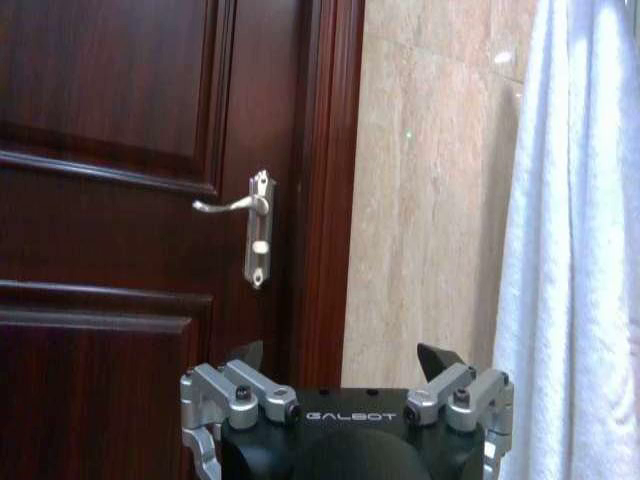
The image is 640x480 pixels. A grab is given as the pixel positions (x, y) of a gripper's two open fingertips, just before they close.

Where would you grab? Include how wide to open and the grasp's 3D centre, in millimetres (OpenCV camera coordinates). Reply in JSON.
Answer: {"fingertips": [[231, 194], [231, 221]], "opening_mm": 32, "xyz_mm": [-153, -47, 510]}

